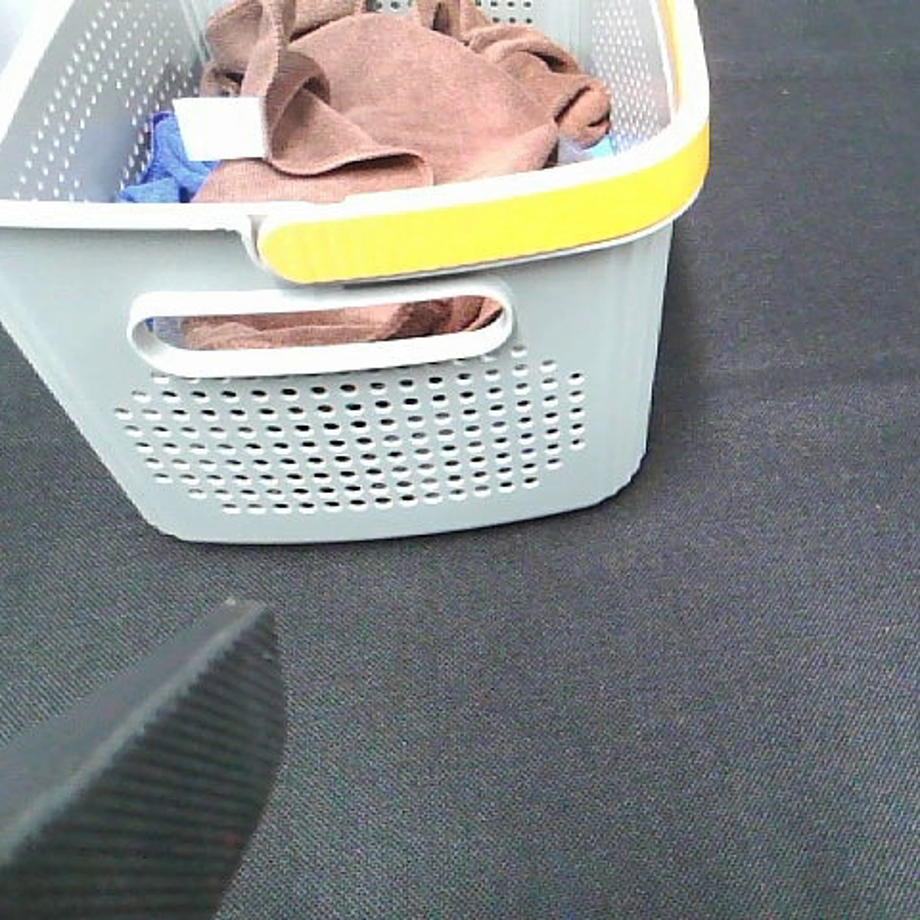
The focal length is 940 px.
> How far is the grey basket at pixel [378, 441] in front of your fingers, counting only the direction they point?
The grey basket at pixel [378, 441]: 23.0 centimetres.
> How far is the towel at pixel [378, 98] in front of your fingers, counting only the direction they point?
The towel at pixel [378, 98]: 42.9 centimetres.
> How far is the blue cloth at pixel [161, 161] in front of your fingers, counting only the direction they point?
The blue cloth at pixel [161, 161]: 39.1 centimetres.
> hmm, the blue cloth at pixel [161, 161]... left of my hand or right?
I'd say left.
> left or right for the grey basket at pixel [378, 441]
Left, judging by the image.
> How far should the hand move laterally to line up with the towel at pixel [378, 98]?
About 11.2 centimetres left, I think.
